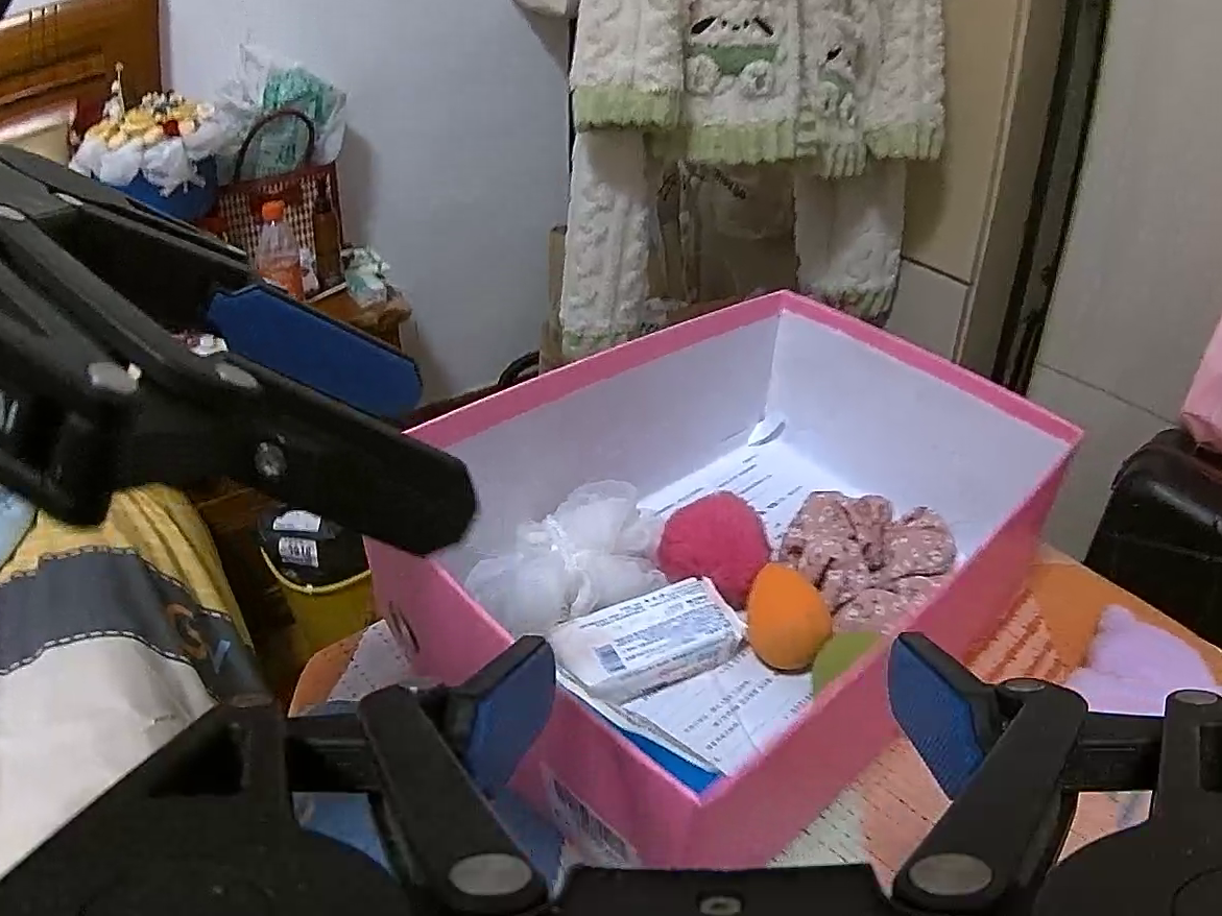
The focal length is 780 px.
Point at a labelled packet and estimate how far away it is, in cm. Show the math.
Location: (652, 632)
Opposite edges: (634, 599), (666, 685)
Size in the image = sqrt((666 - 634)**2 + (685 - 599)**2) = 92 px
True size ~ 4.3 cm
Distance = focal length * true size / size in the image = 780 * 4.3 / 92 = 36.5 cm
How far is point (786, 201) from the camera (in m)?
1.334
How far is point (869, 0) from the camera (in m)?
0.932
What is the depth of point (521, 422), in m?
0.356
